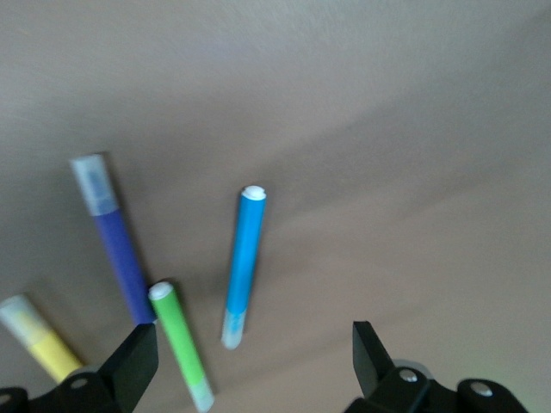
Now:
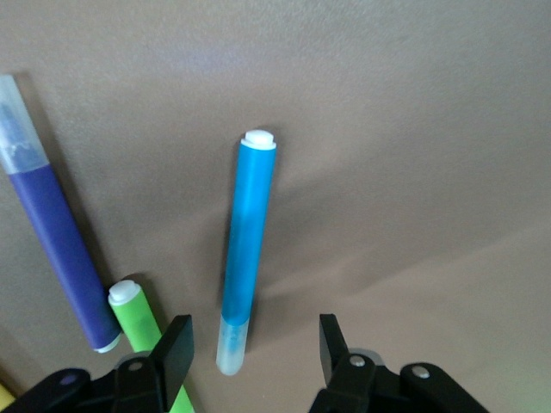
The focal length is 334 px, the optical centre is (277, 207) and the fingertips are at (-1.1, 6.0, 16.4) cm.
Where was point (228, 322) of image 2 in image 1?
[231, 312]
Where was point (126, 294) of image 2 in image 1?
[162, 292]
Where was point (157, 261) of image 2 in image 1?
[184, 269]
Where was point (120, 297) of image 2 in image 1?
[158, 294]
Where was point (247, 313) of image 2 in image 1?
[245, 306]
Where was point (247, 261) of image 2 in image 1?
[245, 274]
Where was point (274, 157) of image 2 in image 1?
[264, 204]
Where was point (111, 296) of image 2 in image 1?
[151, 293]
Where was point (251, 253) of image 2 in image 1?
[247, 268]
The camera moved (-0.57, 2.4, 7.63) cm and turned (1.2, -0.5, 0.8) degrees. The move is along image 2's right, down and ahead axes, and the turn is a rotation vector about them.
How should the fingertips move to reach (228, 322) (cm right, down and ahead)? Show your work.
Same point in image 1: (231, 312)
Lens distortion: small
With the camera's turn undone = (231, 312) rotated by (-1.2, 0.5, -0.8) degrees = (235, 320)
Parallax in x = 235 − 228 = 7 px, too small to triangulate
Estimated depth ≈ 17.4 cm
Right of the camera = (x − centre x) × depth ÷ focal length = (228 − 277) × 17.4 ÷ 334 = -2.6 cm
Down from the camera = (y − centre y) × depth ÷ focal length = (322 − 207) × 17.4 ÷ 334 = 6.0 cm
Offset = (right, down, depth) − fingertips = (-2.6, 6.0, 17.4) − (-1.1, 6.0, 16.4) = (-1.5, 0.0, 1.0) cm
If I closed now, would that point be between the fingertips? maybe
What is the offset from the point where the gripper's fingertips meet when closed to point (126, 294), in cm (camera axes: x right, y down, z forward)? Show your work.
Same point in image 1: (162, 292)
Lens distortion: small
With the camera's turn undone = (162, 292) rotated by (-1.2, 0.5, -0.8) degrees = (166, 301)
Parallax in x = 166 − 126 = 40 px
Pixels from centre = 166 − 277 = -111 px
Depth = (focal length × move right − pixels from centre × move ahead) ÷ parallax = (334 × (-0.57) − (-111) × 7.63) ÷ 40 = (-190.38 − (-846.93)) ÷ 40 = 656.55 ÷ 40 = 16.4 cm
Right of the camera = (x − centre x) × depth ÷ focal length = (126 − 277) × 16.4 ÷ 334 = -7.4 cm
Down from the camera = (y − centre y) × depth ÷ focal length = (294 − 207) × 16.4 ÷ 334 = 4.3 cm
Offset = (right, down, depth) − fingertips = (-7.4, 4.3, 16.4) − (-1.1, 6.0, 16.4) = (-6.3, -1.7, 0.0) cm
If I closed now, would that point be between the fingertips? no
